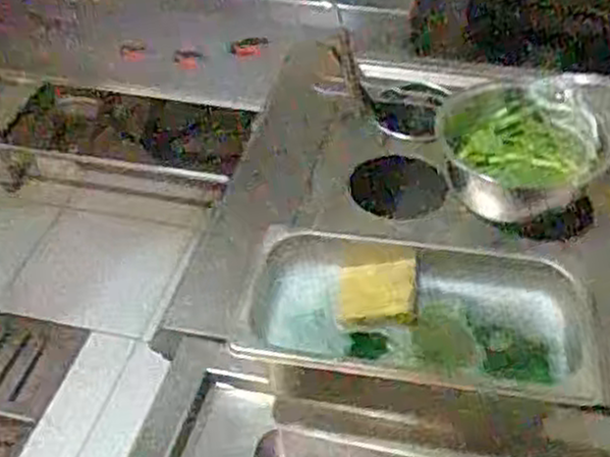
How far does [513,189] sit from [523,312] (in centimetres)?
24.1

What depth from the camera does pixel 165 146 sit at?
1.893 m

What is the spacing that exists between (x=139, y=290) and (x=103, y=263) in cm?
12.9

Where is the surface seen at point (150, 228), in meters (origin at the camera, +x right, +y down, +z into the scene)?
(-0.419, 0.001, 2.128)

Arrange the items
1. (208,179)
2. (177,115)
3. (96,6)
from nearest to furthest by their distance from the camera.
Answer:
(96,6) → (177,115) → (208,179)

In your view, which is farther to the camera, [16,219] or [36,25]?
[16,219]

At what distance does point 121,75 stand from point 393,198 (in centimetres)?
87.9

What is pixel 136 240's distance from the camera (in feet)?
6.993

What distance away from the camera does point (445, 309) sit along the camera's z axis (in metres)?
0.775

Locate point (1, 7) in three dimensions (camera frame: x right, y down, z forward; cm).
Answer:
(-64.6, -47.2, 167.4)

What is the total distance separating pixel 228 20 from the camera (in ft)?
4.958

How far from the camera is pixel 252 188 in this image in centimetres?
200.7

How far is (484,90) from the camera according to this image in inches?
41.07

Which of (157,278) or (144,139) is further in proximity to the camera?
(157,278)

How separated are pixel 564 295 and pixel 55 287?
1.642m

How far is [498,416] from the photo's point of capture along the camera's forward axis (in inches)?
29.14

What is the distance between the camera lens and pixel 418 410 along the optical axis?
29.93 inches

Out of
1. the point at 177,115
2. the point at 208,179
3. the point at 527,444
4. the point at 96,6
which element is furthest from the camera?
the point at 208,179

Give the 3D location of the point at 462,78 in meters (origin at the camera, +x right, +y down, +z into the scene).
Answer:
(0.236, -0.225, 1.169)

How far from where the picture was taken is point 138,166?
80.24 inches

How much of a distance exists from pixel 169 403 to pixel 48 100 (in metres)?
1.324

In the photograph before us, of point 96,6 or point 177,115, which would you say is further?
point 177,115

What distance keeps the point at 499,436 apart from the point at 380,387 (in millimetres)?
122
